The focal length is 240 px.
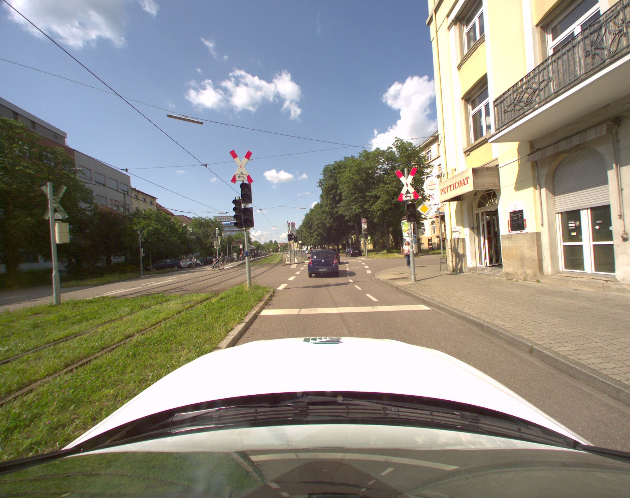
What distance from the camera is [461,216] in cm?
1024

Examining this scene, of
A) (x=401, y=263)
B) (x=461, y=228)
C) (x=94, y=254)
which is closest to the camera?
(x=461, y=228)

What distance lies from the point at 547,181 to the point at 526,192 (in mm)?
535

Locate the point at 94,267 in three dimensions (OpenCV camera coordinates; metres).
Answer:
(-25.81, 2.27, 27.05)

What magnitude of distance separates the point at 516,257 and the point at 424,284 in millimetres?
2865

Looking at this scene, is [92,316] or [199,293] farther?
[199,293]

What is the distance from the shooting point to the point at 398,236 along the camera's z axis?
60837 mm

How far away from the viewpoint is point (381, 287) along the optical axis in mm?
9135

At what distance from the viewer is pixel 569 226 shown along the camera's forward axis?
6397 millimetres

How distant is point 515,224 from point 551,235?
0.99 meters

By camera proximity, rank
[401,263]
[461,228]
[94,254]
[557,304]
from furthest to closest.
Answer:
[94,254], [401,263], [461,228], [557,304]

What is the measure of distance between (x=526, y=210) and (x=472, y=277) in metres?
2.79

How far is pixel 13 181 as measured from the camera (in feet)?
59.8

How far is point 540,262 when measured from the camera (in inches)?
270

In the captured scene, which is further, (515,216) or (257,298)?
(515,216)

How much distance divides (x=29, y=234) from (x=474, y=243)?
28603mm

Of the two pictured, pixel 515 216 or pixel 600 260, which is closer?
pixel 600 260

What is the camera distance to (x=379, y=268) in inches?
658

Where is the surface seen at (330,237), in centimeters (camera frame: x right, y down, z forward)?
(273, -234, 5594)

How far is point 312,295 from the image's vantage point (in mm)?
7978

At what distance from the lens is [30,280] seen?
19452 millimetres

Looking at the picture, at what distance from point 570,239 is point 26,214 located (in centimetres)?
3043

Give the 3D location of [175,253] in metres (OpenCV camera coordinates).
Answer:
(-26.82, 1.18, 43.84)
